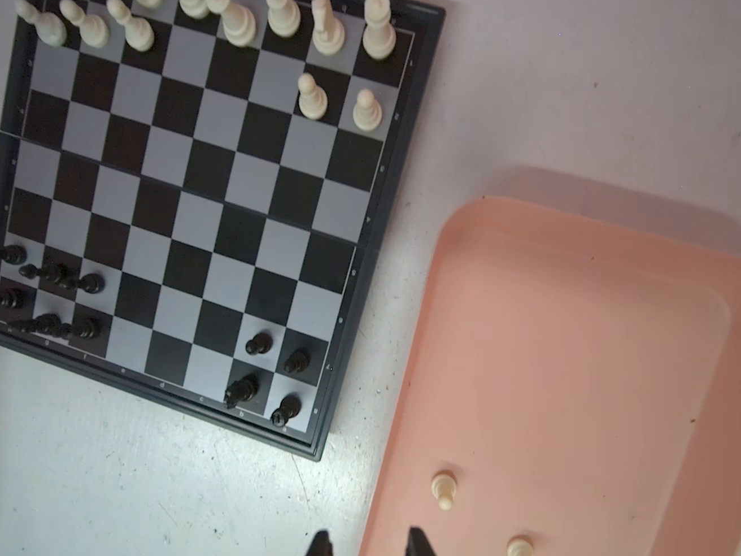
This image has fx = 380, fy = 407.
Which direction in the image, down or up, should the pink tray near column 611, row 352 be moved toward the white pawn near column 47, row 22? up
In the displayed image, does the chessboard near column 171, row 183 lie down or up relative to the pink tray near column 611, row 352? up
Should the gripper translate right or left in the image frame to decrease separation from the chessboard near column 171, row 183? left
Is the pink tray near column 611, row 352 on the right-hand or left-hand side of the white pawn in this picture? right
